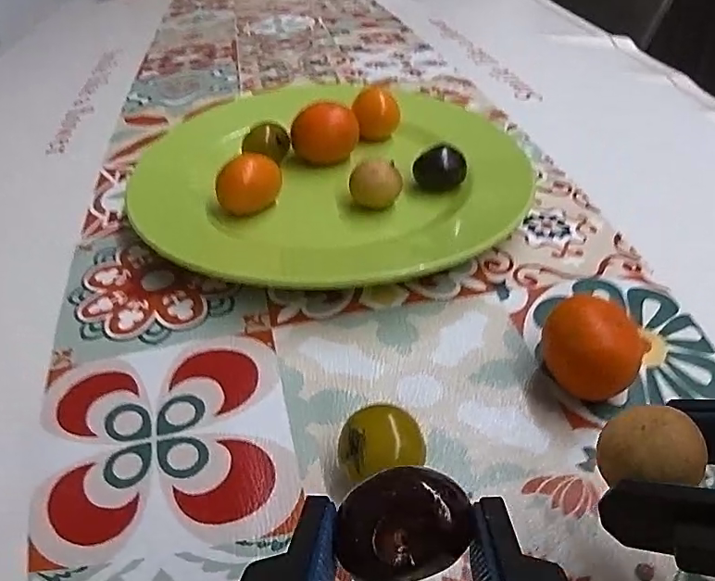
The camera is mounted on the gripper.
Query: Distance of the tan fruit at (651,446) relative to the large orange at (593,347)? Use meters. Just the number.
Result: 0.068
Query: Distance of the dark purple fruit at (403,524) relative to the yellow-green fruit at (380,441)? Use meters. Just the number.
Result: 0.059
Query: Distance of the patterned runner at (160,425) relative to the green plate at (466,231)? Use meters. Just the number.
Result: 0.155
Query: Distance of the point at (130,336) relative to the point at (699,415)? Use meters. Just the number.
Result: 0.213
